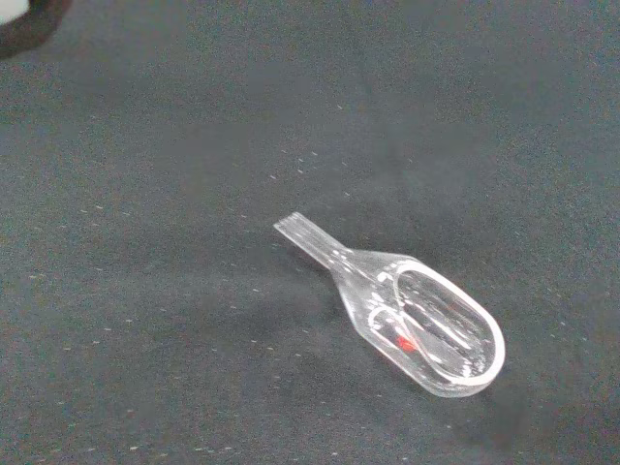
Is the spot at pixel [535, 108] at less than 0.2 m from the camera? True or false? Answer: false
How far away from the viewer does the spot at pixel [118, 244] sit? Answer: It's roughly 25.9 cm from the lens.
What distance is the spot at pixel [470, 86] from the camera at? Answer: About 36.8 cm.
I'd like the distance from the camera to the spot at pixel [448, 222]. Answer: Around 27.9 cm.
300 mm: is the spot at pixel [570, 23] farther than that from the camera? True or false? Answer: true
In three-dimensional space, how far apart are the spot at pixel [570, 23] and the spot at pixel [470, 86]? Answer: Just about 13.0 cm.
